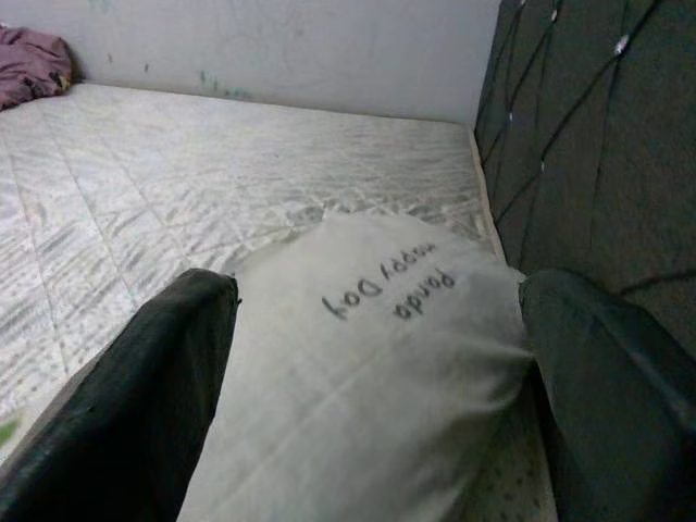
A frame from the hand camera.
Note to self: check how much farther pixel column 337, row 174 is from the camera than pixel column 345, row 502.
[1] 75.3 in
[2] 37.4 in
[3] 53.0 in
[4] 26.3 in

[4]

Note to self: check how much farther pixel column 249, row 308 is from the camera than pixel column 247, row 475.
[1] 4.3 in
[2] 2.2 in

[1]

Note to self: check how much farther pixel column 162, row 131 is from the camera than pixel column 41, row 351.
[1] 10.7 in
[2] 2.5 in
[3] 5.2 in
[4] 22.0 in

[4]

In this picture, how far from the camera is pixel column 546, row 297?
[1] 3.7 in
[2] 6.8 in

[1]

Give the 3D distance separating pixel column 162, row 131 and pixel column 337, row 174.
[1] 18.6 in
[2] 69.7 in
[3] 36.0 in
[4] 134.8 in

[1]

